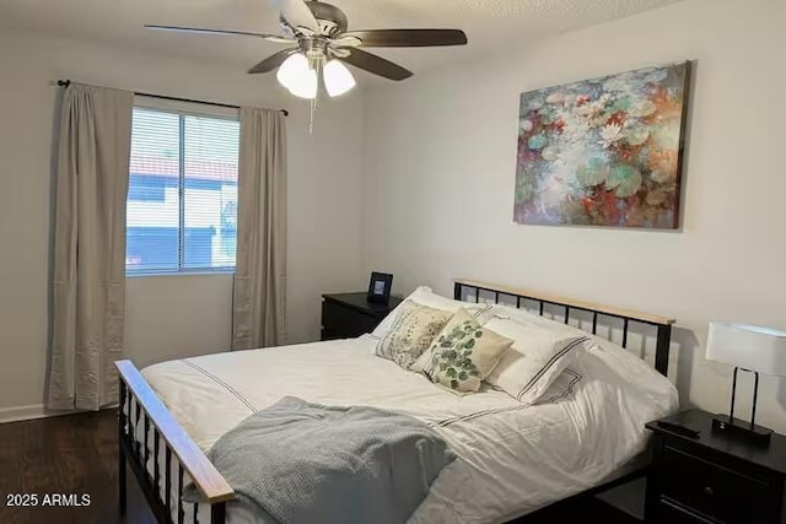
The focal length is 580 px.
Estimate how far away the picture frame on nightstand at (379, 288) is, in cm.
437.1
